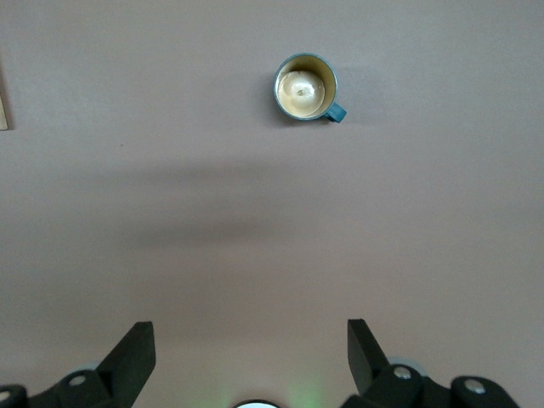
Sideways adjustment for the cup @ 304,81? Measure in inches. Probably 2.4 in right.
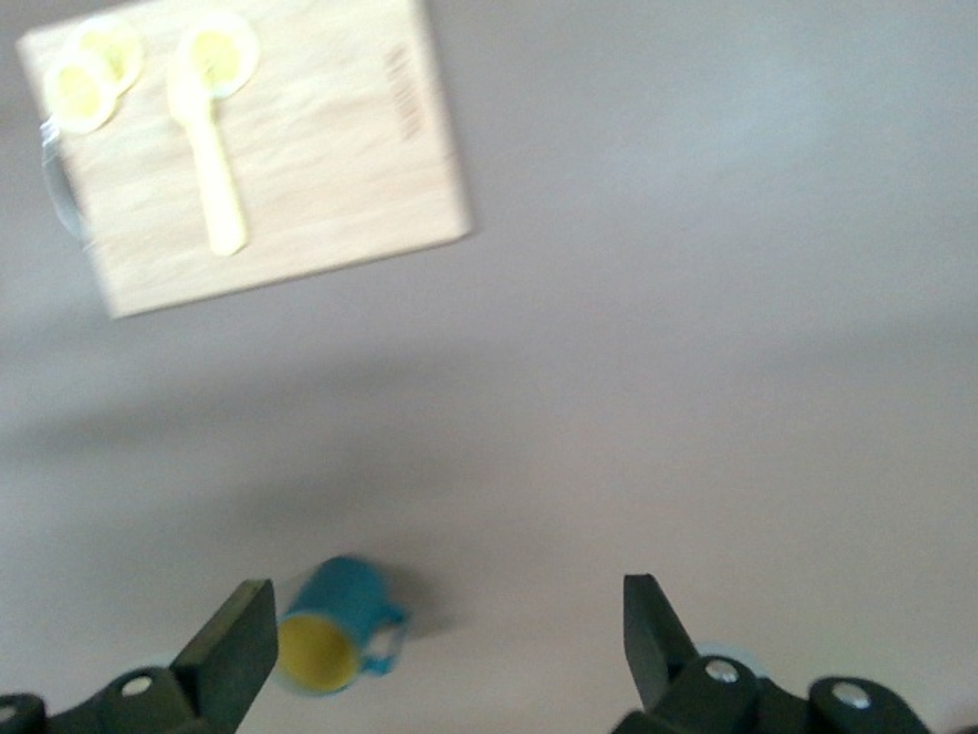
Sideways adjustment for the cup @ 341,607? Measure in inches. Probably 4.6 in left.
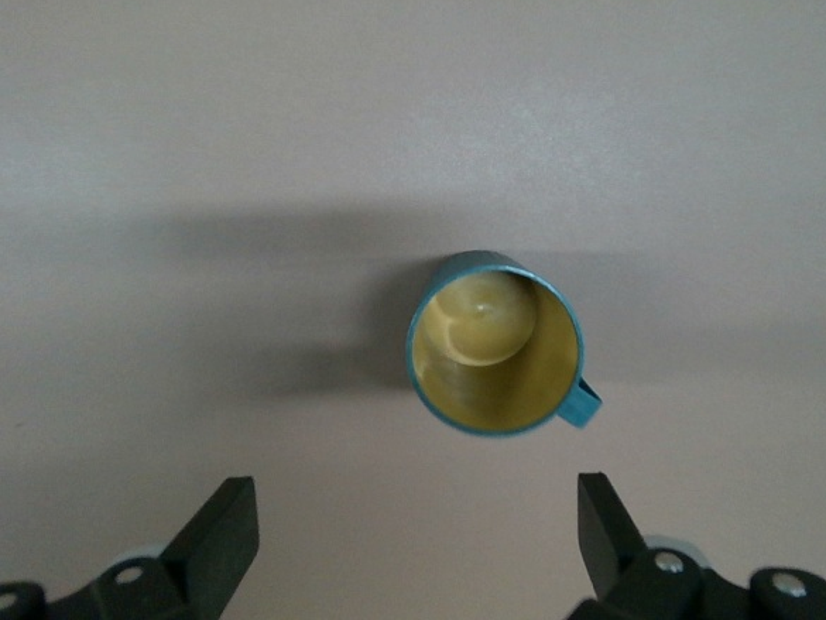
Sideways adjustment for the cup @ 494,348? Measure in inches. Probably 1.5 in right.
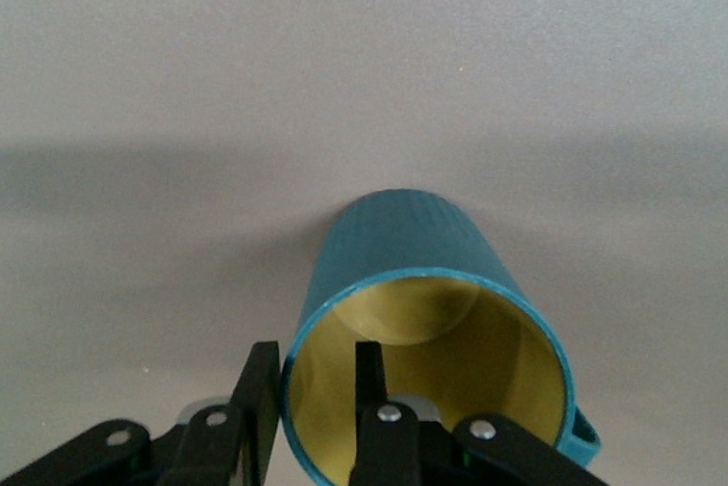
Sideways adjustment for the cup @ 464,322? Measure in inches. Probably 2.3 in right.
